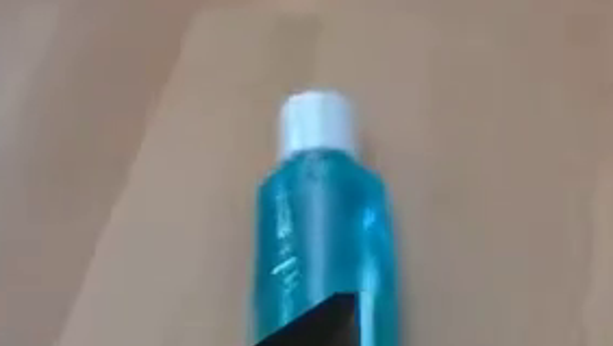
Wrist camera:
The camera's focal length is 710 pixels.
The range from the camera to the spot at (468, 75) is 22 centimeters.
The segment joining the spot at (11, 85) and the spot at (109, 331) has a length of 10 centimeters.
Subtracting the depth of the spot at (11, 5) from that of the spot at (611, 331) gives -11 centimeters.
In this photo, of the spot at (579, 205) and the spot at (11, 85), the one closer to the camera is the spot at (579, 205).
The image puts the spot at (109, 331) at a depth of 20 centimeters.
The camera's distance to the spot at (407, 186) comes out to 20 centimeters.
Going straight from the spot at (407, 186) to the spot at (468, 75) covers 4 centimeters.
